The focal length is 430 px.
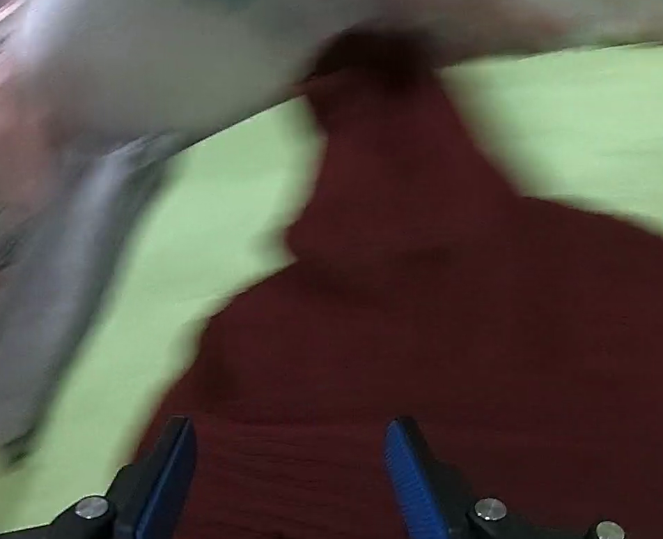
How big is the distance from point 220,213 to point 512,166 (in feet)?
0.850

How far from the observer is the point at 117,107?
0.518 metres

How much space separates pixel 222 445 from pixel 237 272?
0.557 ft

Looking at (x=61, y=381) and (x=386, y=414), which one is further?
(x=61, y=381)

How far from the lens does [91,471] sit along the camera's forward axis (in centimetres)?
28.4

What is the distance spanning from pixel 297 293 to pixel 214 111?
0.342m

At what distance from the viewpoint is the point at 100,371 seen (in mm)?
364

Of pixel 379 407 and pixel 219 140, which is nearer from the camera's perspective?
pixel 379 407

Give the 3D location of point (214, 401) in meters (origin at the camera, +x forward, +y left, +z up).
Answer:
(0.208, 0.061, -0.069)

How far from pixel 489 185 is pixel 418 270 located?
0.066 m

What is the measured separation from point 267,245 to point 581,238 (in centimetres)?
22.6

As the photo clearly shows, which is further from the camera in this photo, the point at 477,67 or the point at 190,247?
the point at 190,247

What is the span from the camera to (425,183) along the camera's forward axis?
25.8 cm

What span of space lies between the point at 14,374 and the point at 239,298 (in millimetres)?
337

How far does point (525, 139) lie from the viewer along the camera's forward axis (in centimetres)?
25.0

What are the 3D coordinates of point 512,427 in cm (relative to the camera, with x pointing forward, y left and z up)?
(16.2, -8.0, -6.6)

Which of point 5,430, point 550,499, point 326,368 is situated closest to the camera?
point 550,499

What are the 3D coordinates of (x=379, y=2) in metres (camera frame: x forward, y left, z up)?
(0.341, -0.051, 0.253)

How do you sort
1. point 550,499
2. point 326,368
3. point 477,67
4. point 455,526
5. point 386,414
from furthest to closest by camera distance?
point 477,67
point 326,368
point 386,414
point 550,499
point 455,526

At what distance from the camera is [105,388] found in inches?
13.46

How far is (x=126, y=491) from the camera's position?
6.8cm

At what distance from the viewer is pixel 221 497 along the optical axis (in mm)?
163

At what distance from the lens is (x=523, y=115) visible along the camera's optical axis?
261 mm
